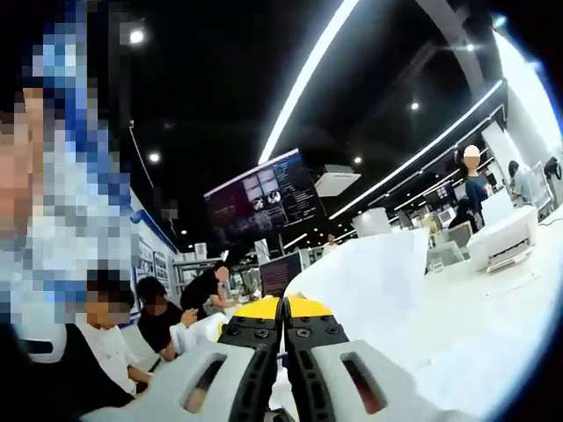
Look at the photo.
Find the depth of the hanging screen at (264, 193). No need to be exact. Tell me briefly. (Use unknown if it's out of view.) The camera is separated from the hanging screen at (264, 193) by 3 feet.
